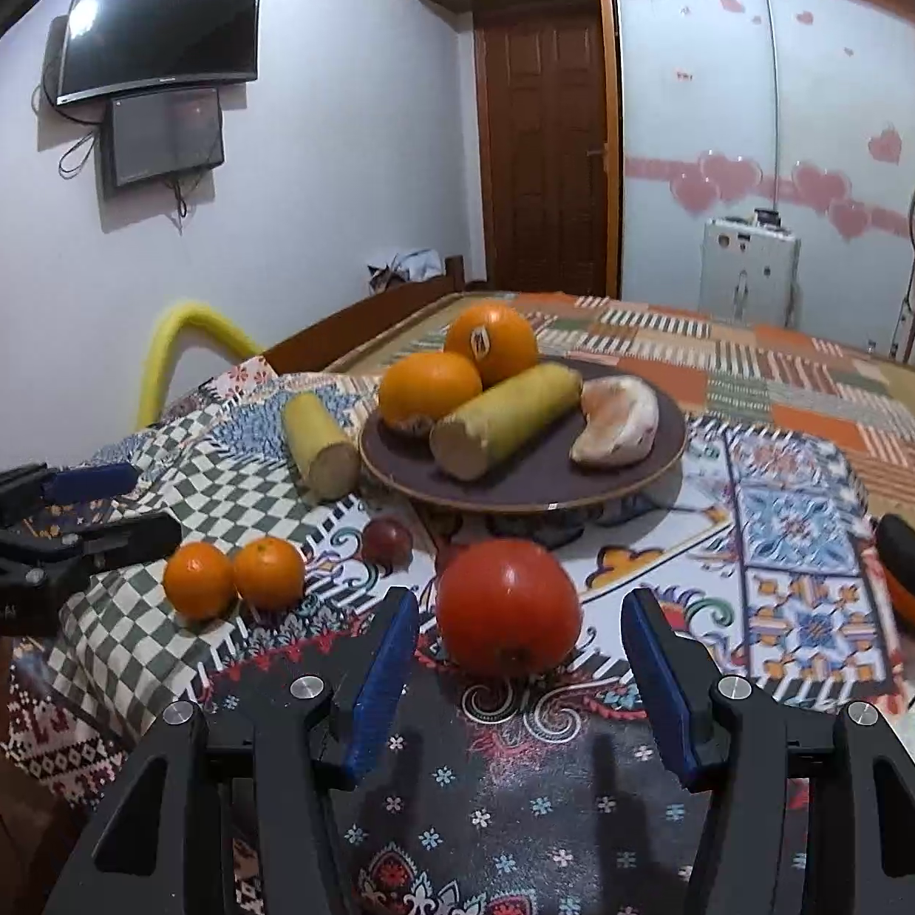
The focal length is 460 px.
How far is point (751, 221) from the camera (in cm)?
139.3
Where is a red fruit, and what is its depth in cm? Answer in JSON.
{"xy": [507, 604], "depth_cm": 13.5}
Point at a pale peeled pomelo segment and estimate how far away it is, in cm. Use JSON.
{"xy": [622, 413], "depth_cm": 25.1}
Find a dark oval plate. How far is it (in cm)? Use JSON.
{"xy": [539, 480], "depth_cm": 24.2}
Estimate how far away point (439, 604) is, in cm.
14.5
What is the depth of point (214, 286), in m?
1.12
